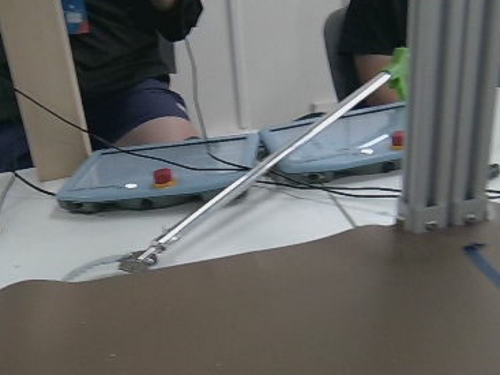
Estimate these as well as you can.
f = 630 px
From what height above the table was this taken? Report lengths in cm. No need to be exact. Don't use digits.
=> twenty-five centimetres
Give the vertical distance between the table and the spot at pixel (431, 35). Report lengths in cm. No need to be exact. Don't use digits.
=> seventeen centimetres
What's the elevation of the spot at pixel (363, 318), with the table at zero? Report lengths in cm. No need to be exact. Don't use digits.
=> zero centimetres
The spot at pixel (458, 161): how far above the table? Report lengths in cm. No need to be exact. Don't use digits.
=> seven centimetres
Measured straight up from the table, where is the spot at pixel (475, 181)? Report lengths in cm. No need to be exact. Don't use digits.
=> five centimetres
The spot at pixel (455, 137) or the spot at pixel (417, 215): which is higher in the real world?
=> the spot at pixel (455, 137)
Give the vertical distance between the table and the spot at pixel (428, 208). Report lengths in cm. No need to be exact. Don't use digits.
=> three centimetres
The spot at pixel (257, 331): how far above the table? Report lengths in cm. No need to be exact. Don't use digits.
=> zero centimetres
